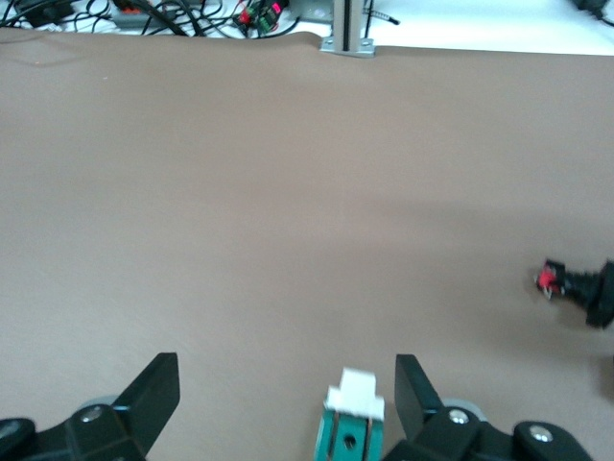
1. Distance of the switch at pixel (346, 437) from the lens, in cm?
24.3 cm
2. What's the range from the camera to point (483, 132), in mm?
459 mm
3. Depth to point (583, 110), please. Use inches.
18.6 in
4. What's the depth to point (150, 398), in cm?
12.6 cm
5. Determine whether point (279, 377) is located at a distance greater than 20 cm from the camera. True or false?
true
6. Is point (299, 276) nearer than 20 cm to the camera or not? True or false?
false
